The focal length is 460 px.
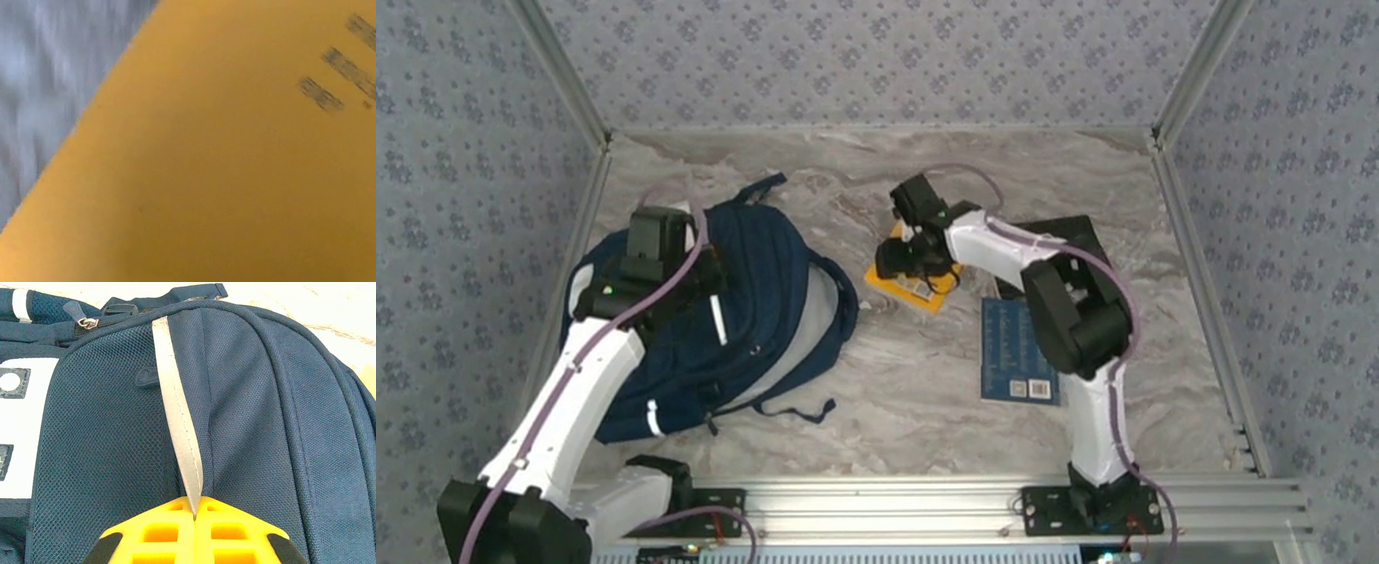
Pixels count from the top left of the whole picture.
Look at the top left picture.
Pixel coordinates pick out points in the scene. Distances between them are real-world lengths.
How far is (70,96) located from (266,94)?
0.167 feet

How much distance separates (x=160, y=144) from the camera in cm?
10.3

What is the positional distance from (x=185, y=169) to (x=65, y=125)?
0.036 m

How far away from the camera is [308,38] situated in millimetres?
91

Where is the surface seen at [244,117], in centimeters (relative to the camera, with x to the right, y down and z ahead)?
(1.2, -0.5, 9.7)

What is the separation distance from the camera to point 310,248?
0.311 ft

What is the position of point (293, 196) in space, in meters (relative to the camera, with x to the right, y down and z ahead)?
(0.022, 0.012, 0.095)

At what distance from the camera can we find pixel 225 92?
0.097 meters

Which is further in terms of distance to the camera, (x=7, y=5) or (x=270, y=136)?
(x=7, y=5)

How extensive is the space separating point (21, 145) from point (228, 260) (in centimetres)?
6.2

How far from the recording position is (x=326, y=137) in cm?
9.2

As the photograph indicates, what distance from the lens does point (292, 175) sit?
0.095 metres

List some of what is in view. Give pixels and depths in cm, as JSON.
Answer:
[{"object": "orange cover", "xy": [300, 145], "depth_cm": 9.4}]

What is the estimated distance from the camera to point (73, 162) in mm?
111

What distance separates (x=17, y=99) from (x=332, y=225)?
0.084m

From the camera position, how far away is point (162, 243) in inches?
4.19
